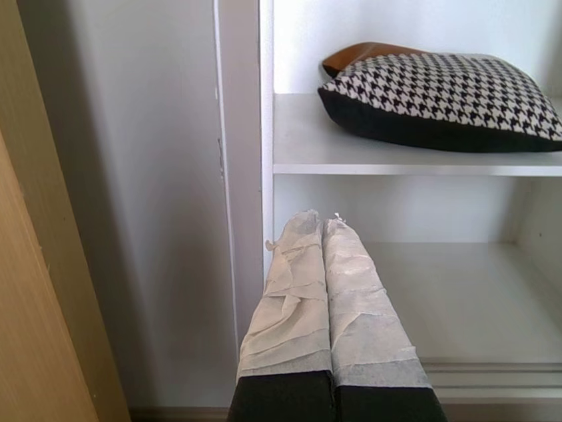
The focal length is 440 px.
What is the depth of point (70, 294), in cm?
33.1
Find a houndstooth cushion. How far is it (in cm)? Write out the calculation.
Pixel: (453, 102)
Endpoints: (321, 97), (552, 106)
Size in the image = sqrt((552 - 321)^2 + (106 - 97)^2) = 231 px
True size ≈ 38.0 cm
Distance from the camera = focal length * true size / size in the image = 440 * 38.0 / 231 = 72.4 cm
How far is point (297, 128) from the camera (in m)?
0.845
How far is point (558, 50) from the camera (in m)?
1.040
